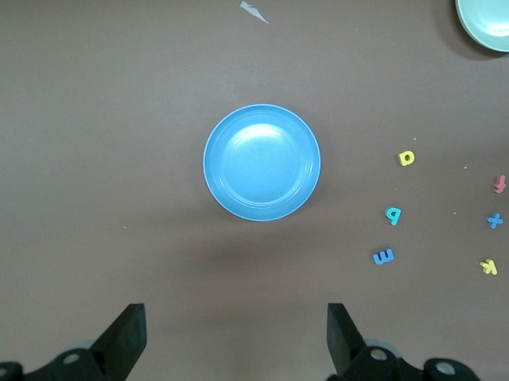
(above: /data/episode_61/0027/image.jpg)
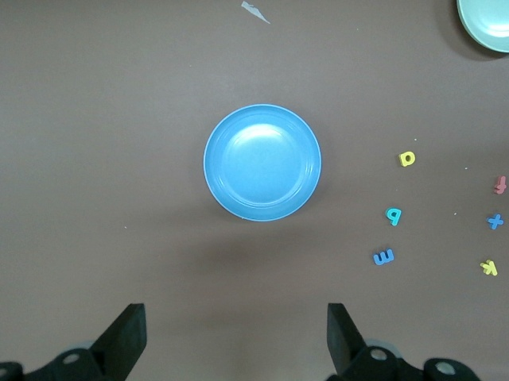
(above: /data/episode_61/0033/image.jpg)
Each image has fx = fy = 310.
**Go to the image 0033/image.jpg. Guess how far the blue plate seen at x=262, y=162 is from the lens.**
21 in

